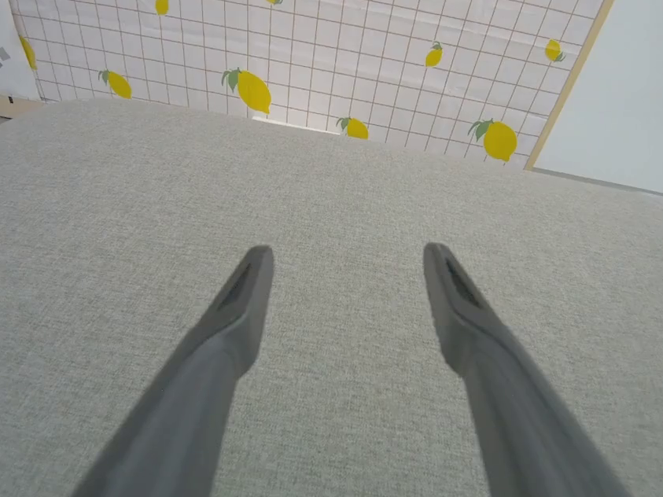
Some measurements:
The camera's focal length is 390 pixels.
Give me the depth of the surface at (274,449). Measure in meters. About 0.161 m from the camera.
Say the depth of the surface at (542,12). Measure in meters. It's 0.716 m away.
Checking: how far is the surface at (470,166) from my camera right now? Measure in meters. That's 0.406 m.
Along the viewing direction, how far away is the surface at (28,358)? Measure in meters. I'd estimate 0.176 m.
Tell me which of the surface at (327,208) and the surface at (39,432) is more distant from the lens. the surface at (327,208)
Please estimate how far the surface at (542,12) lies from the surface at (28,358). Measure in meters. Best guess: 0.930 m.
